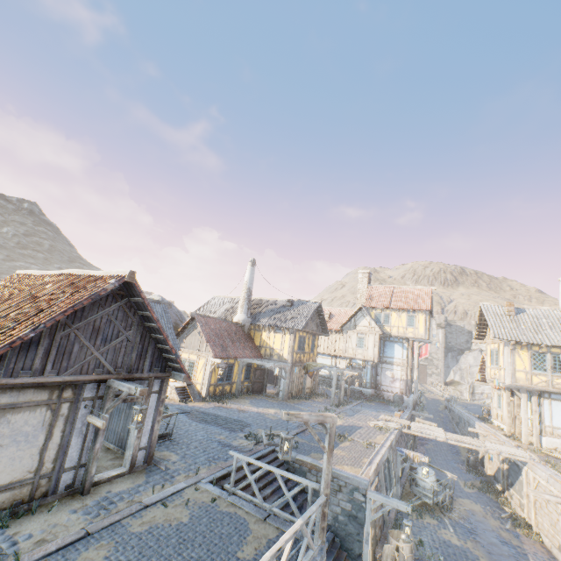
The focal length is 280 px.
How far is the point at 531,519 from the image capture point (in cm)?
1525

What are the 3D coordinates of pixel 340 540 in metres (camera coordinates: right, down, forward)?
(2.28, 9.85, 10.63)

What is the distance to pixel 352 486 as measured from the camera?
1088 cm

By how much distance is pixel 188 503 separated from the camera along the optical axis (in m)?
7.80

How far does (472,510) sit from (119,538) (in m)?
19.4

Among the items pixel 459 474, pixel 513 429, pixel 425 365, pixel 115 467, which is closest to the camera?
pixel 115 467

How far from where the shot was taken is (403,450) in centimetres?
1566

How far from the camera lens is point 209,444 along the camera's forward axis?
11992mm

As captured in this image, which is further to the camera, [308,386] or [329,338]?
[329,338]

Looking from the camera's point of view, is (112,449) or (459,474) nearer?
(112,449)

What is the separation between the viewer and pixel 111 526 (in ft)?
21.5

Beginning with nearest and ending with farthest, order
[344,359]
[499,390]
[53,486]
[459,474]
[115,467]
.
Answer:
[53,486] → [115,467] → [459,474] → [499,390] → [344,359]

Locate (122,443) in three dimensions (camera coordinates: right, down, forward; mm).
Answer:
(-5746, 5906, 10188)

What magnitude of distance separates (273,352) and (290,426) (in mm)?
8841

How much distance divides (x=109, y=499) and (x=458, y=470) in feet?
84.1

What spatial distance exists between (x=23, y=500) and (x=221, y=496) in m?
4.81

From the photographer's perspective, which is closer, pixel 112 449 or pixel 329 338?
pixel 112 449

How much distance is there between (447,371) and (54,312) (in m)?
68.0

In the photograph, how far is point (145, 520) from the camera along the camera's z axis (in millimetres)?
6906

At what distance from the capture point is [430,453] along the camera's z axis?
2514 centimetres

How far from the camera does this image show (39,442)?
6887 millimetres

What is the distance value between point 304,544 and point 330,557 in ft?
18.7

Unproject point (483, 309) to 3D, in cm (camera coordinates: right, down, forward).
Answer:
(1620, 234, 2239)
